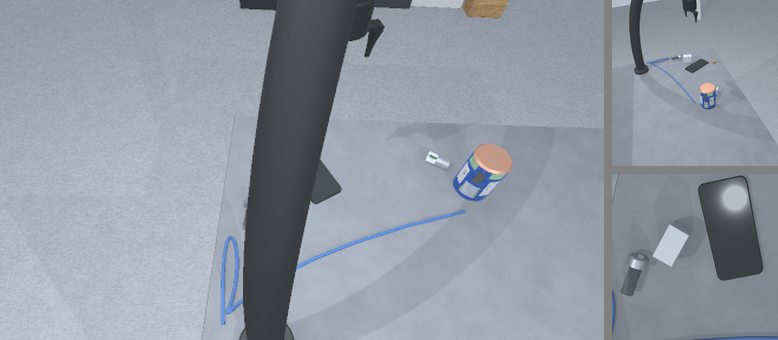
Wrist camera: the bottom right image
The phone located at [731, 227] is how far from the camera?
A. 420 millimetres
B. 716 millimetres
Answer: A
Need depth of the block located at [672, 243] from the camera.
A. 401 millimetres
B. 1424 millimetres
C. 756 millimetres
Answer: A
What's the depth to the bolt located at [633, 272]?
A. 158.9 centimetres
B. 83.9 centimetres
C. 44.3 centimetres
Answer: C
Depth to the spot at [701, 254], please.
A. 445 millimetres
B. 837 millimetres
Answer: A
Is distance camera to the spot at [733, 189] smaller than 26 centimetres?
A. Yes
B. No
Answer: B
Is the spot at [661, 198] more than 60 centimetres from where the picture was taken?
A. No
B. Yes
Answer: A
